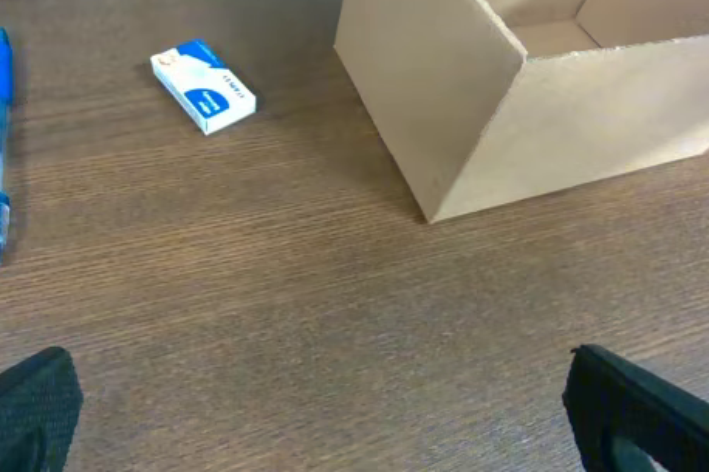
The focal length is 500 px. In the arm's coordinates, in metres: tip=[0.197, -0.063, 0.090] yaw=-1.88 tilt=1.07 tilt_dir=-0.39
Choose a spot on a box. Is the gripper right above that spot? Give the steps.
Box: at (195, 76)
Where the gripper would land: (282, 453)
Gap right in the image ≈ -0.056 m
Gap up in the image ≈ 0.169 m
Image right, in the arm's axes = (cos(yaw), sin(yaw)) = (cos(-1.88), sin(-1.88)) = (-0.304, -0.953)
Image up, in the arm's axes = (-sin(yaw), cos(yaw)) = (0.953, -0.304)
Move = gap right * image right + gap up * image up = -0.056 * (-0.304, -0.953) + 0.169 * (0.953, -0.304) = (0.178, 0.002) m
Target = tip + move = (0.197, -0.063) + (0.178, 0.002) = (0.375, -0.061) m
Length of the move = sqrt(0.178^2 + 0.002^2) = 0.178 m
Lined up (within 0.02 m)? 0.178 >= 0.02, so no
